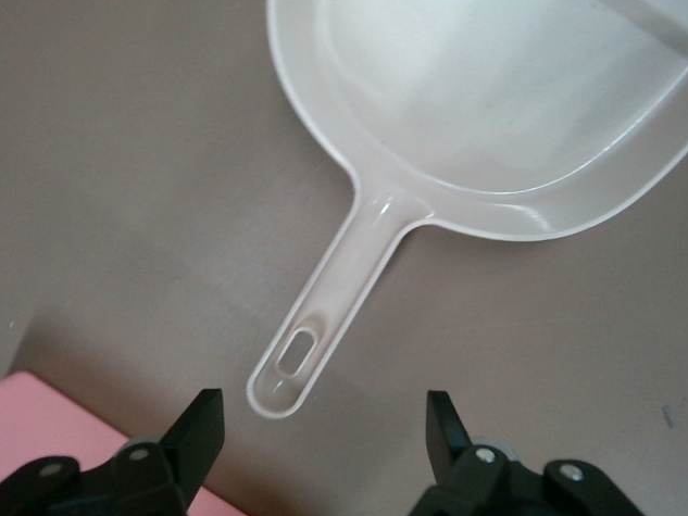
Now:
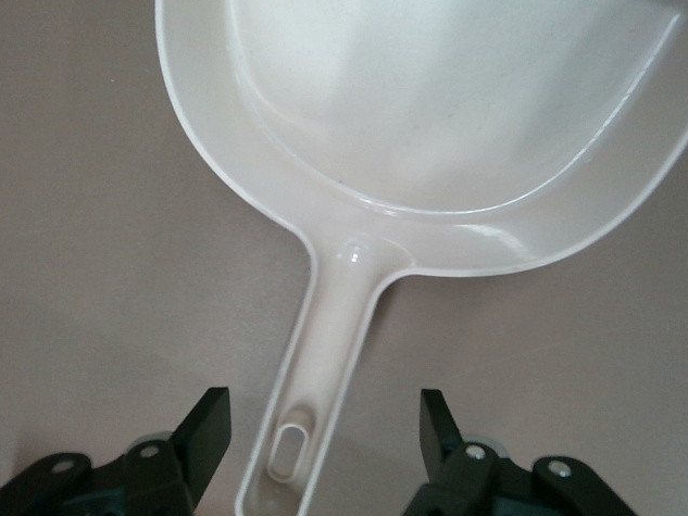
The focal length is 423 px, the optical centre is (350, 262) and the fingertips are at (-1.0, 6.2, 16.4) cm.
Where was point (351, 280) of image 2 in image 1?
[380, 223]
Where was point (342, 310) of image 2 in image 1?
[368, 244]
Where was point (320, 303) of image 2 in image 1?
[350, 235]
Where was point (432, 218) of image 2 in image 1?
[453, 190]
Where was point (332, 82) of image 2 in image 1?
[397, 56]
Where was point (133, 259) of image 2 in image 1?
[181, 170]
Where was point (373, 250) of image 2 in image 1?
[403, 202]
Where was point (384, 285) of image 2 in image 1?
[408, 228]
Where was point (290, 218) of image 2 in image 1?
[346, 157]
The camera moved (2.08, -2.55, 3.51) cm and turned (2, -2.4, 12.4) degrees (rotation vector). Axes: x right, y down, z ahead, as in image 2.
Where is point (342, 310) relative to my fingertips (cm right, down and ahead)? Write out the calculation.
Same point in image 1: (368, 244)
Lens distortion: small
With the camera's turn undone = (368, 244) rotated by (-2, 2.4, -12.4) degrees = (383, 253)
Parallax in y = 253 - 310 = -57 px
Pixels from centre = 253 - 262 = -9 px
Depth = (focal length * move down - pixels from centre * move ahead) / parallax = (423 * (-2.55) - (-9) * 3.51) / (-57) = (-1078.65 - (-31.59)) / (-57) = -1047.06 / (-57) = 18.4 cm
Right of the camera = (x - centre x) * depth / focal length = (342 - 350) * 18.4 / 423 = -0.3 cm
Down from the camera = (y - centre y) * depth / focal length = (310 - 262) * 18.4 / 423 = 2.1 cm
From the fingertips = (right, down, depth) - fingertips = (-0.3, 2.1, 18.4) - (-1.0, 6.2, 16.4) = (0.7, -4.1, 2.0) cm
Would closing now pinch that exact spot? no
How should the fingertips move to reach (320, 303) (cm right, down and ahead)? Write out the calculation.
Same point in image 1: (350, 235)
Lens distortion: small
With the camera's turn undone = (350, 235) rotated by (-2, 2.4, -12.4) degrees = (363, 248)
Parallax in y = 248 - 303 = -55 px
Pixels from centre = 248 - 262 = -14 px
Depth = (focal length * move down - pixels from centre * move ahead) / parallax = (423 * (-2.55) - (-14) * 3.51) / (-55) = (-1078.65 - (-49.14)) / (-55) = -1029.51 / (-55) = 18.7 cm
Right of the camera = (x - centre x) * depth / focal length = (320 - 350) * 18.7 / 423 = -1.3 cm
Down from the camera = (y - centre y) * depth / focal length = (303 - 262) * 18.7 / 423 = 1.8 cm
From the fingertips = (right, down, depth) - fingertips = (-1.3, 1.8, 18.7) - (-1.0, 6.2, 16.4) = (-0.3, -4.4, 2.3) cm
Would closing now pinch that exact spot? no
